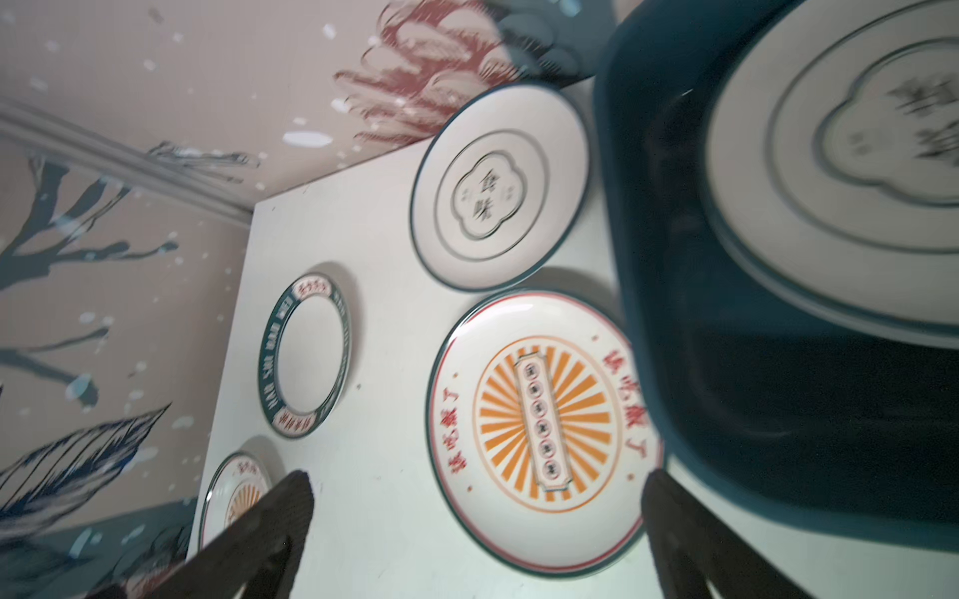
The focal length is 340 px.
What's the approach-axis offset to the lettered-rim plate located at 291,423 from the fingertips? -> 0.226 metres.
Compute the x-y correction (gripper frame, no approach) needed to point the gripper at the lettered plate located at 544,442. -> Right: 0.050 metres, then down: 0.110 metres.
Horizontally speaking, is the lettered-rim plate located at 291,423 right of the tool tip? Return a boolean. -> False
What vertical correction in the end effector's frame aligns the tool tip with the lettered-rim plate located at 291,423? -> Down: 0.212 metres.
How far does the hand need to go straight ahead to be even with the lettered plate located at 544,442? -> 0.110 metres.
